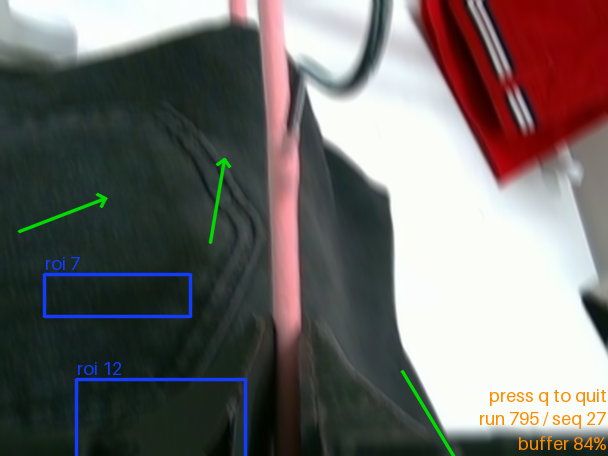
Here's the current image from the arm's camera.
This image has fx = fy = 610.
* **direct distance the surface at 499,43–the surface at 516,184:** 0.129 m
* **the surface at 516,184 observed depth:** 0.569 m
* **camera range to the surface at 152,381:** 0.169 m
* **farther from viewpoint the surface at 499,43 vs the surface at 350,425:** The surface at 499,43
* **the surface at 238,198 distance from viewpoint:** 0.202 m
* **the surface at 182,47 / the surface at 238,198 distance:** 0.079 m
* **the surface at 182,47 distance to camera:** 0.244 m
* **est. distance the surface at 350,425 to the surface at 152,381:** 0.102 m
